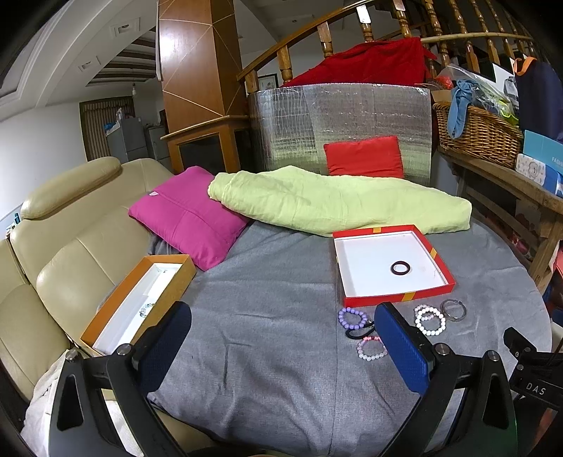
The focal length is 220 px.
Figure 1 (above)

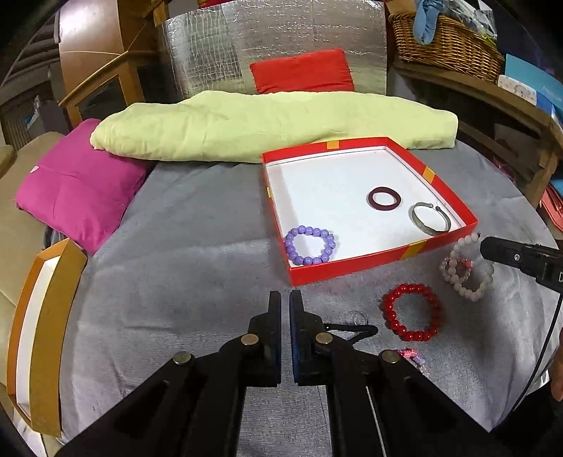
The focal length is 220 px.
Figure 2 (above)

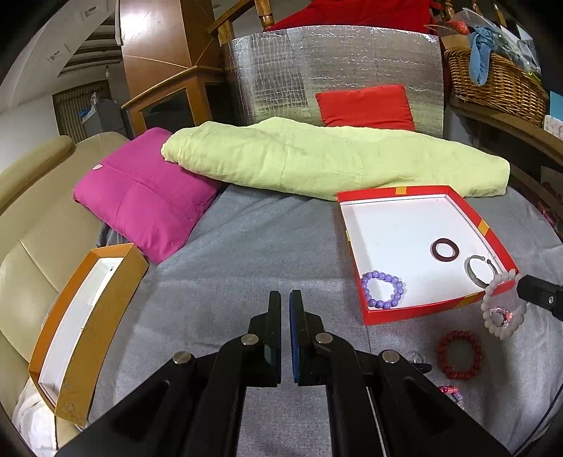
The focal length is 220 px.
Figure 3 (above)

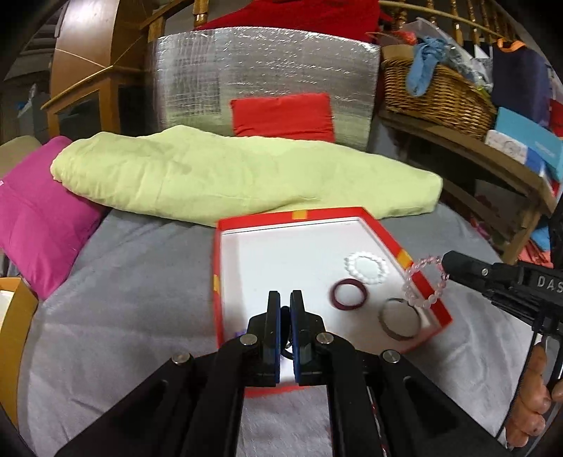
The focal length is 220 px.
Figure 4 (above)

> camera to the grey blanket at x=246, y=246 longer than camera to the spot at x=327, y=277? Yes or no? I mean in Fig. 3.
yes
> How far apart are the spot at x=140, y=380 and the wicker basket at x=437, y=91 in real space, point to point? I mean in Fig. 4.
That's roughly 926 millimeters.
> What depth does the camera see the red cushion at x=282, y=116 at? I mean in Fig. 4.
Its depth is about 738 millimeters.
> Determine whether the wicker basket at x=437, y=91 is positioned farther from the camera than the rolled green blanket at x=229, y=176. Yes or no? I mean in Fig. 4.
yes
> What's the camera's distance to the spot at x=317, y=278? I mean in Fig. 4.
It's about 275 millimeters away.
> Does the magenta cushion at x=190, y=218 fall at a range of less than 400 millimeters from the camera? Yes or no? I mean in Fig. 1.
no
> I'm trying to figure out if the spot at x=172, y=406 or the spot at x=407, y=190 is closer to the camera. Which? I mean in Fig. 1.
Should be the spot at x=172, y=406.
